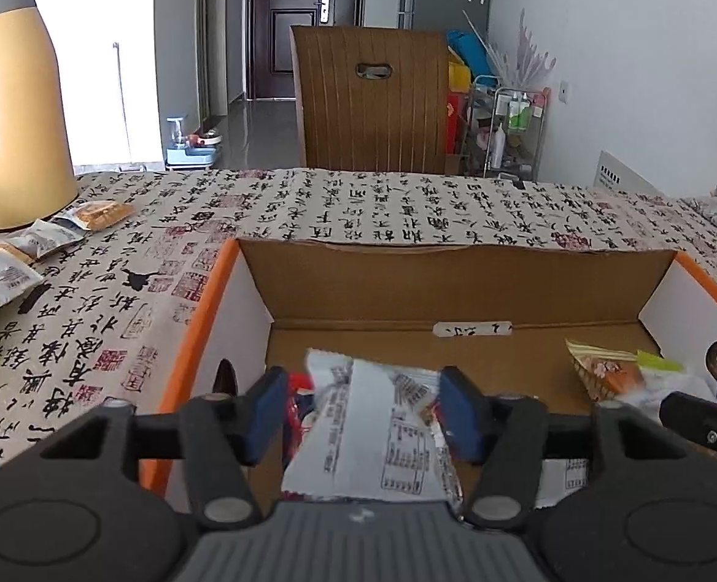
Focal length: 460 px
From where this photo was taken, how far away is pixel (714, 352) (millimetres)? 239 mm or so.
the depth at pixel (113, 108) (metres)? Looks like 2.26 m.
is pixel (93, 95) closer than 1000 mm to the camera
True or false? False.
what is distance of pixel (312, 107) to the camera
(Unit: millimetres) About 976 mm.
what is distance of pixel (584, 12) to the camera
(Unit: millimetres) Depth: 1349 mm.
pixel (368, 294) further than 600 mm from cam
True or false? False.
